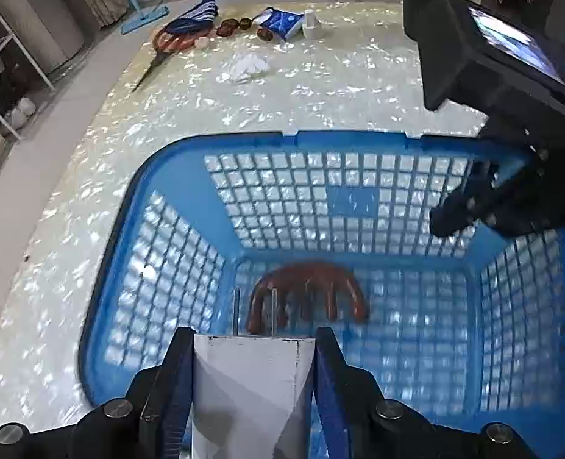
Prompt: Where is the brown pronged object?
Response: The brown pronged object is inside the blue basket.

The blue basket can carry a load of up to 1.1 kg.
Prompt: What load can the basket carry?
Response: The blue basket can carry up to 1.1 kg.

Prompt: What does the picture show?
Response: It shows a gripper's view of a blue plastic basket holding a brown pronged object, with small items scattered on the surface behind it.

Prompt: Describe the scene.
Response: A blue plastic basket with lattice sides sits on a pale, shiny patterned surface, with a brown pronged object inside it. Black and white gripper parts reach in from the bottom edge, and another black device is at the upper right. Small items, including something crumpled and white and several round brown things, lie on the surface beyond the basket.

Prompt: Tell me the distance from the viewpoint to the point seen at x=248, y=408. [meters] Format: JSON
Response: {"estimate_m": 0.099}

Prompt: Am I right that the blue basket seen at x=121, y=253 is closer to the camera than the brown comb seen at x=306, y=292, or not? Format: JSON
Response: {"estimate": true}

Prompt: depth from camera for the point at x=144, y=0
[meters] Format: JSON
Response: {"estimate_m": 1.671}

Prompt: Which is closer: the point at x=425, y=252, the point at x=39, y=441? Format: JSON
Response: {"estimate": "point at x=39, y=441"}

